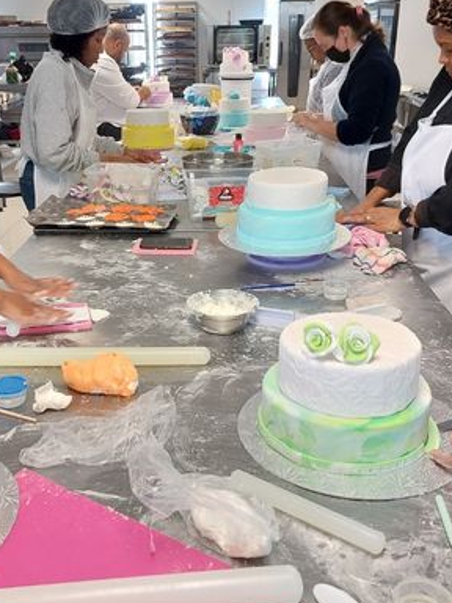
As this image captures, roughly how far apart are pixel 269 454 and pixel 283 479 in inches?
2.6

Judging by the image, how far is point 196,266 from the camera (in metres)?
2.13

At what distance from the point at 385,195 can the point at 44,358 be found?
1.73m

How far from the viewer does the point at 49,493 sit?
40.8 inches

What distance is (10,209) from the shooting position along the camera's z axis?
249 inches

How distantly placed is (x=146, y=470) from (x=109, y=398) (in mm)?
293

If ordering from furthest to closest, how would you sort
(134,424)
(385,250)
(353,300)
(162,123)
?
(162,123)
(385,250)
(353,300)
(134,424)

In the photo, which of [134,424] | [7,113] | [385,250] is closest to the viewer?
[134,424]

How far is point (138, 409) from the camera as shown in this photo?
1.28m

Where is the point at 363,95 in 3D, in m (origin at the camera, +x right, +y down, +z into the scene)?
(0.71, -1.07, 3.52)

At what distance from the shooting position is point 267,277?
2.03 m

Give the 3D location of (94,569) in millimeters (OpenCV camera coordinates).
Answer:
(-182, 373, 891)

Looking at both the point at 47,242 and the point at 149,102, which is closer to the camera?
the point at 47,242

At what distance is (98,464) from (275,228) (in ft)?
3.61

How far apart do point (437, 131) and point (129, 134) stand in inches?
75.1

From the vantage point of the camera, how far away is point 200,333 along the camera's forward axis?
164 centimetres

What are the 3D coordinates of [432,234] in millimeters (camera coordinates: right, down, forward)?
(731, -235, 2406)

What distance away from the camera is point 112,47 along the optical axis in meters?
4.58

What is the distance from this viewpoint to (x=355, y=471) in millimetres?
1091

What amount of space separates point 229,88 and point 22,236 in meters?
2.22

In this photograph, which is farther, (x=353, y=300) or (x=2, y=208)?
(x=2, y=208)

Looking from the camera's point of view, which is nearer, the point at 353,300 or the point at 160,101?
the point at 353,300

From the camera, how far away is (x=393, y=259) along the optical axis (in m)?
2.11
